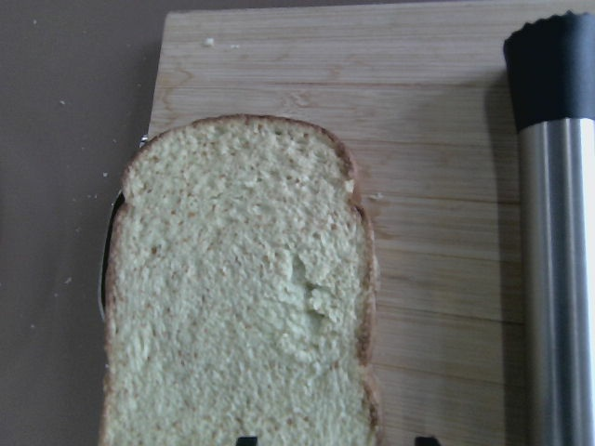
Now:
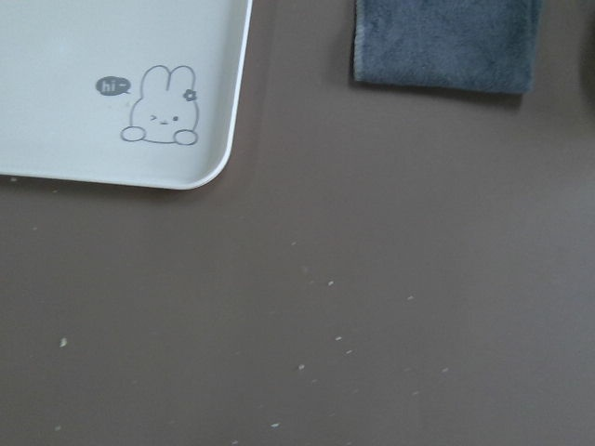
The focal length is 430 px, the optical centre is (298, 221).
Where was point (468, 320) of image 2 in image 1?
out of view
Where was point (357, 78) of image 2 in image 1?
out of view
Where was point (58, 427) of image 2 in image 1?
[31, 23]
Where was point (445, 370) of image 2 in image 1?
out of view
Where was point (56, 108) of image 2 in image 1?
out of view
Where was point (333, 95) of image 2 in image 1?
out of view
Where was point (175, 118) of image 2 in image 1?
out of view
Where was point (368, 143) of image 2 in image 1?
out of view
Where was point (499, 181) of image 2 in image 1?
out of view
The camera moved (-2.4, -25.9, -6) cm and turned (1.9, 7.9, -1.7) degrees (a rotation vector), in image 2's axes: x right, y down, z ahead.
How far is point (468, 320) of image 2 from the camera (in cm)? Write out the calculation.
In image 1: out of view, so can't triangulate
Depth by eye ≈ 28.3 cm
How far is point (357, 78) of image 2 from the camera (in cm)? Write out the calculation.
In image 1: out of view, so can't triangulate
Depth by eye ≈ 31.3 cm
